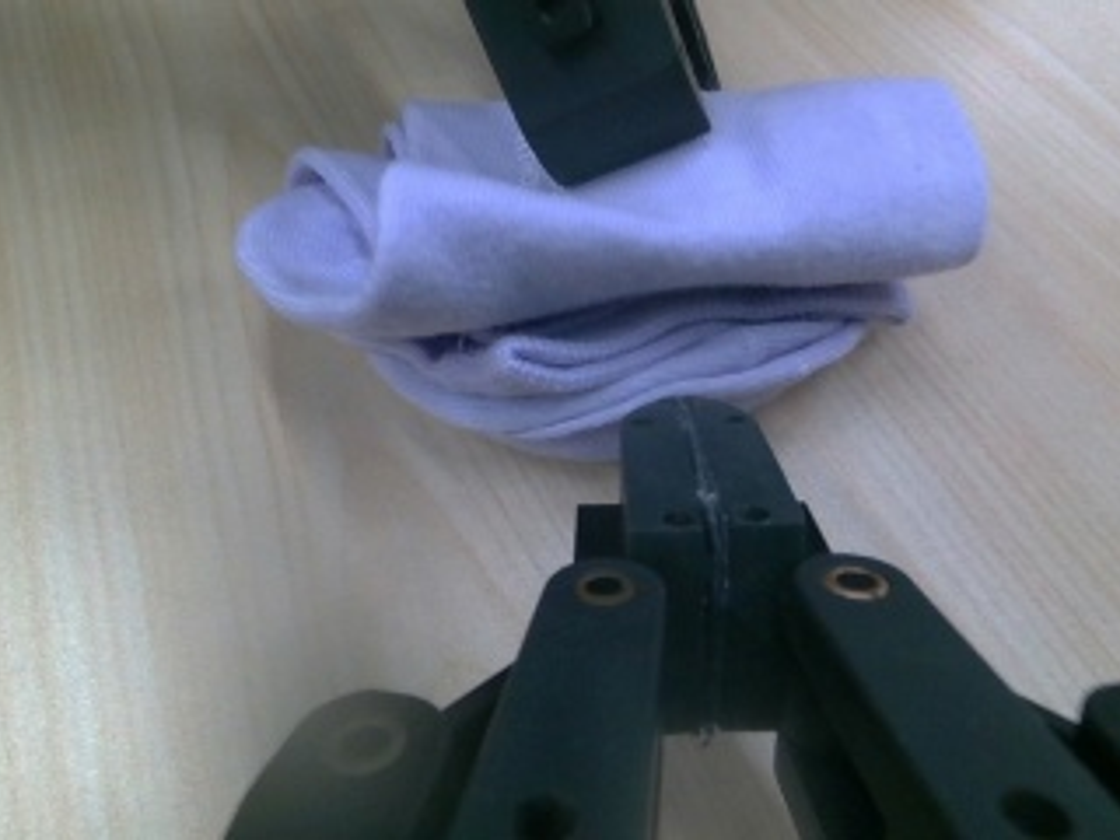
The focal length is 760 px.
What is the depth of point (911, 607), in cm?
6.0
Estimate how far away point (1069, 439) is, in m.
0.117
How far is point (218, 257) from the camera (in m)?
0.142
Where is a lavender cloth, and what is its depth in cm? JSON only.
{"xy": [547, 306], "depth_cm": 10.7}
